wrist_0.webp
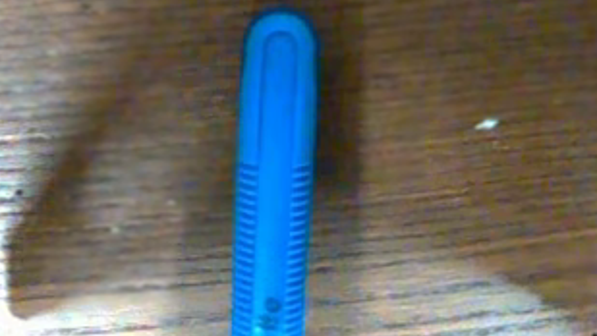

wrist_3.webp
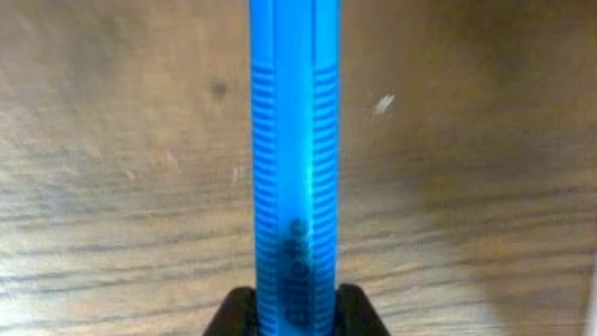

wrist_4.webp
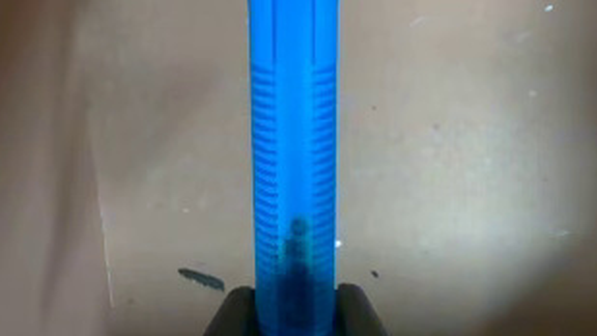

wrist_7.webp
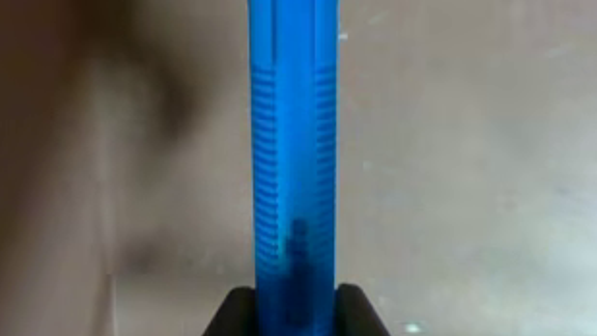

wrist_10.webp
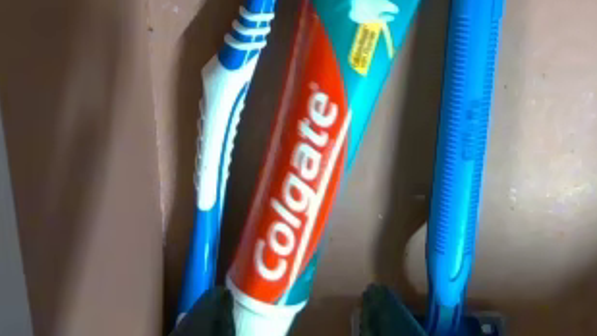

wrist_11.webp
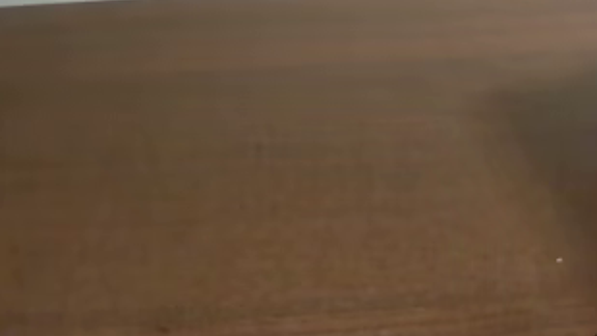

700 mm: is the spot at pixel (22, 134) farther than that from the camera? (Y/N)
N

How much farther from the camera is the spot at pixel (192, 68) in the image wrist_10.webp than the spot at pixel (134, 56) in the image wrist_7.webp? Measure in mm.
24 mm

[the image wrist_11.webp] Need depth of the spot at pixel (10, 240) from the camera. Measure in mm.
361 mm

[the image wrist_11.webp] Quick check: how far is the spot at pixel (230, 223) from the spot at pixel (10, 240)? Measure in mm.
125 mm

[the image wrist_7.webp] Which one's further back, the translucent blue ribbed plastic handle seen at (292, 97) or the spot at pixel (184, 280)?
The spot at pixel (184, 280)

